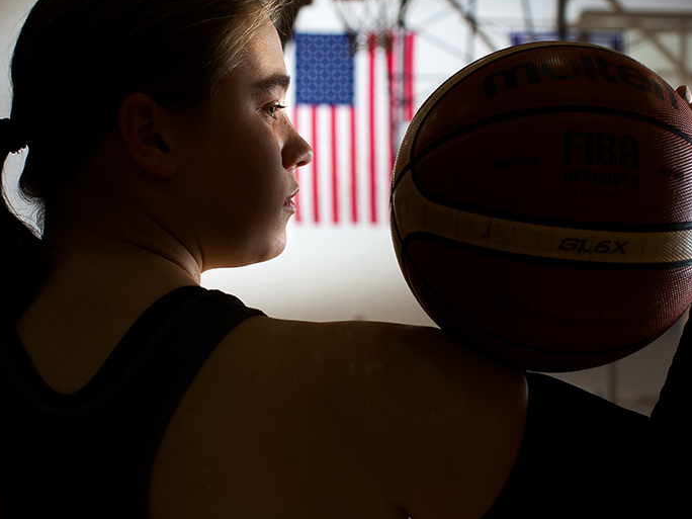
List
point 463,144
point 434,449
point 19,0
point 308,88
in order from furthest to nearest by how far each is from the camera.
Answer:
point 308,88 → point 19,0 → point 463,144 → point 434,449

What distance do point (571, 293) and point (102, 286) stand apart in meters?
0.44

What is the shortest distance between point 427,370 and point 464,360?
51 millimetres

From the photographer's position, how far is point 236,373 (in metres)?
0.53

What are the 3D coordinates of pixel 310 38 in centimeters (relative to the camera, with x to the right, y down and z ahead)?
(-25, -151, 430)

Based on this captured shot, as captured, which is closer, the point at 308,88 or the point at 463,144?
the point at 463,144

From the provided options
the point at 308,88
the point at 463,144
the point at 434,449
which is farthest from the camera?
the point at 308,88

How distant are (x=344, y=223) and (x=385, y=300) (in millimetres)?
613

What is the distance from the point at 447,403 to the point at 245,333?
185 millimetres

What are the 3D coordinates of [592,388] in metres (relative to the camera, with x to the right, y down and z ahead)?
(1.66, 0.87, 4.22)

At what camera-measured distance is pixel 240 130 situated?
2.14 ft

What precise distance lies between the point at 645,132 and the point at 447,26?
4146 millimetres

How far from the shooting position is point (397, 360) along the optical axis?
0.55m

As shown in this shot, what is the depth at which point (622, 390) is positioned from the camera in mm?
4240

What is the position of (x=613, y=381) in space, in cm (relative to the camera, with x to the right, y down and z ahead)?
(175, 80, 410)

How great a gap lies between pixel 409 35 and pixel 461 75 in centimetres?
390

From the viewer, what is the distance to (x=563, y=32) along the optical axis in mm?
4389

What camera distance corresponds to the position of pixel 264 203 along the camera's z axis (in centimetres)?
68

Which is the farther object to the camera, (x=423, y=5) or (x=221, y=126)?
(x=423, y=5)

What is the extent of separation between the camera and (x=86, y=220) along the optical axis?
2.12 ft

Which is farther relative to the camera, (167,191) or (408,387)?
(167,191)

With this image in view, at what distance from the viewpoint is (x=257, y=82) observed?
67cm

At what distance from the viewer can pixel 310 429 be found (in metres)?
0.52
